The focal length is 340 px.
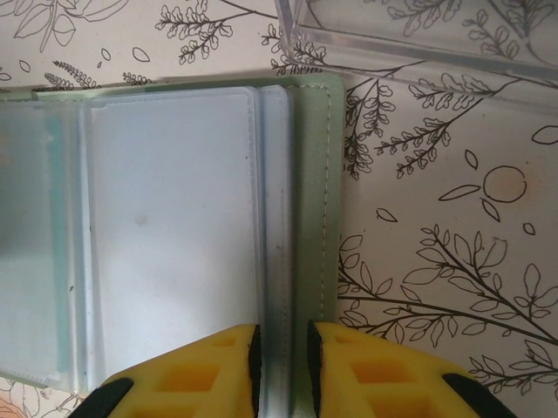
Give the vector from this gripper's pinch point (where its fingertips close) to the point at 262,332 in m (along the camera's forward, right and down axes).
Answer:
(0.003, -0.007, 0.000)

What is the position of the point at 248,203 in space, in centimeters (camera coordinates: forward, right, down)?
(9.3, -0.9, -0.1)

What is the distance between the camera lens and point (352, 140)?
88 millimetres

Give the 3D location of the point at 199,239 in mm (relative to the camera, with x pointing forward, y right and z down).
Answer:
(99, -24, 9)

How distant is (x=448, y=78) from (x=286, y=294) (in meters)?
0.068

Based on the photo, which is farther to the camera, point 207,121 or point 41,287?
point 41,287

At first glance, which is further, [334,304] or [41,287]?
[41,287]

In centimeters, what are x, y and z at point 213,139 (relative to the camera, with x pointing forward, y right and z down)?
(9.5, -1.9, -1.9)

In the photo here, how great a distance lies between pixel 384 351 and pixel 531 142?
2.28 inches

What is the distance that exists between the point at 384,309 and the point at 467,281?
0.022 metres

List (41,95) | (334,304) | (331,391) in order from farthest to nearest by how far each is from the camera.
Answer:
(41,95) > (334,304) > (331,391)

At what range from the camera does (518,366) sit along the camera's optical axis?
0.082 m

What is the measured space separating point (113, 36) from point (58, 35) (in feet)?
0.073

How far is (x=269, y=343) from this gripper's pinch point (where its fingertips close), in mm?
6

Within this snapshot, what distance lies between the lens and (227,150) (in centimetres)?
9.4

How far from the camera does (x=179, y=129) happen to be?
0.099 meters

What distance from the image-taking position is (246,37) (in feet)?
0.307

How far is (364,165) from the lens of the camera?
0.088 metres

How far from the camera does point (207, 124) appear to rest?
3.76 inches

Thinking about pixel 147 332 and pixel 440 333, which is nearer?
pixel 440 333

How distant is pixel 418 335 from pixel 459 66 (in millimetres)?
67

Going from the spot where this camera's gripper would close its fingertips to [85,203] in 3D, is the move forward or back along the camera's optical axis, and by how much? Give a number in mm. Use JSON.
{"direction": "forward", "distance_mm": 18}

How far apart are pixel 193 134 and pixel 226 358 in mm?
60

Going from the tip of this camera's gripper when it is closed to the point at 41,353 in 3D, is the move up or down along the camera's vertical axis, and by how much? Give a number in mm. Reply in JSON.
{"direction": "down", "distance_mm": 18}

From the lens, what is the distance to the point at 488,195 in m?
0.081

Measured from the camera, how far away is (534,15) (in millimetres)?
73

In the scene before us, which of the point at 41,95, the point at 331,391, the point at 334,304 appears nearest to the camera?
the point at 331,391
